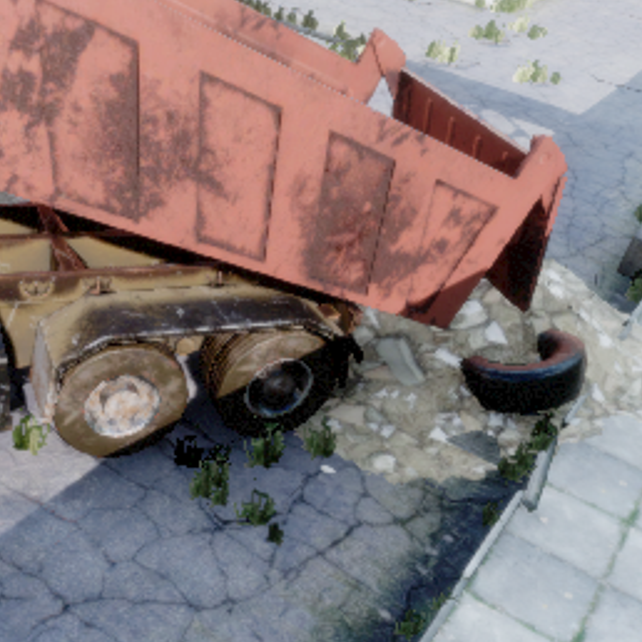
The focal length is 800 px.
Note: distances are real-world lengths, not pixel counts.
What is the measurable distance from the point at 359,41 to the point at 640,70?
28.4 ft

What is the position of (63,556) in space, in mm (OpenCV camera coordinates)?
(-2188, 1994, 6321)

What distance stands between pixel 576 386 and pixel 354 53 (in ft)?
45.0

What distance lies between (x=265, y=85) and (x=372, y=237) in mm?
1719

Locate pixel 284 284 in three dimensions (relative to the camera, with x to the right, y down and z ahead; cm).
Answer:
(-38, -30, 797)

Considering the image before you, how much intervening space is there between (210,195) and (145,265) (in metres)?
2.00

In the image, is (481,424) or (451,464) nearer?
(451,464)

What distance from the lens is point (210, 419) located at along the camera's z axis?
8.27 m

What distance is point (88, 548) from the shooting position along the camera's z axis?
21.2 ft

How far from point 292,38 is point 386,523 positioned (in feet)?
17.1

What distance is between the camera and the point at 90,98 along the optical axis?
5.46 m

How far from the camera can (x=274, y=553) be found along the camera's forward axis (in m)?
6.87

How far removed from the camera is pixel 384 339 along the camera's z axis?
9630mm

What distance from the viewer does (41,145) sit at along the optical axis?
5420 mm

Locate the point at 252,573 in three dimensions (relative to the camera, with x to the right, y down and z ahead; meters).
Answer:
(-0.59, 2.20, 6.62)

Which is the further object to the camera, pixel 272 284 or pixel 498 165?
pixel 498 165

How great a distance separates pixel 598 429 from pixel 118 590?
5.92 metres

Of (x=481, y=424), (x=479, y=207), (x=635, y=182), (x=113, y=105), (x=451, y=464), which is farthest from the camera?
(x=635, y=182)

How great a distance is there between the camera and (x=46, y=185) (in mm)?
5568

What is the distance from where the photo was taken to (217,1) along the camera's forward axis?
8585 mm

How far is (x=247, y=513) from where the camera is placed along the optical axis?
23.4 ft

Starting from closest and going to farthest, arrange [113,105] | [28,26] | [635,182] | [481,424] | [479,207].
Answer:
[28,26] → [113,105] → [479,207] → [481,424] → [635,182]

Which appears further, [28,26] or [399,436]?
[399,436]
